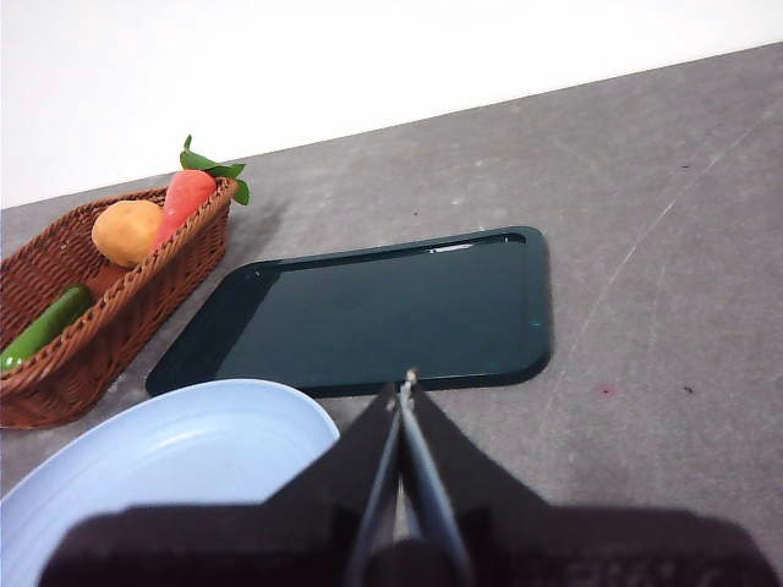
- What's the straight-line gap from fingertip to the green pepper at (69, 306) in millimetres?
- 393 mm
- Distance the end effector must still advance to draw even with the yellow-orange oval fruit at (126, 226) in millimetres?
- 358 mm
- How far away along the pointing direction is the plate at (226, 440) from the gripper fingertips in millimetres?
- 148 mm
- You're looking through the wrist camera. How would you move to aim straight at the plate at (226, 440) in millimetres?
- left: 99 mm, down: 121 mm
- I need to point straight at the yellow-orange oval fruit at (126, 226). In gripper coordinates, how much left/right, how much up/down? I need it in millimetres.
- left: 239 mm, down: 50 mm
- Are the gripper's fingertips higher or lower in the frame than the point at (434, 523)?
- higher
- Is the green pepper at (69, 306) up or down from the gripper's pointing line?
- down
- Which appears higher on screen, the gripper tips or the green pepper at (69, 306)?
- the green pepper at (69, 306)
